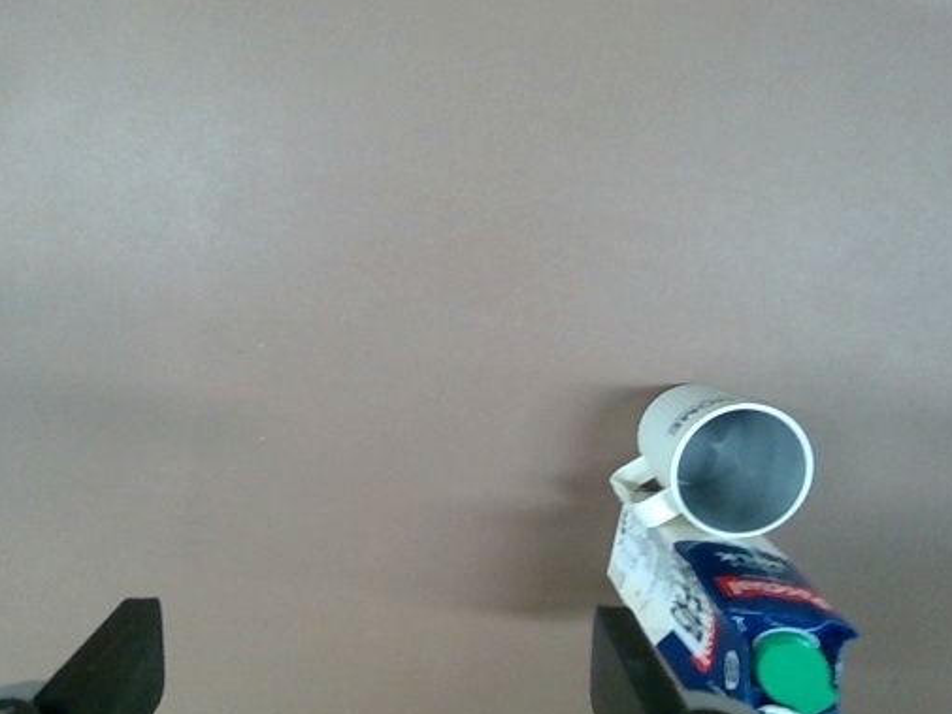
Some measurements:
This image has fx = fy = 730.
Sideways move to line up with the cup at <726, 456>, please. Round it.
22 cm to the right.
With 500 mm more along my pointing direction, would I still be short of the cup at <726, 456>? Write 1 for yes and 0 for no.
0
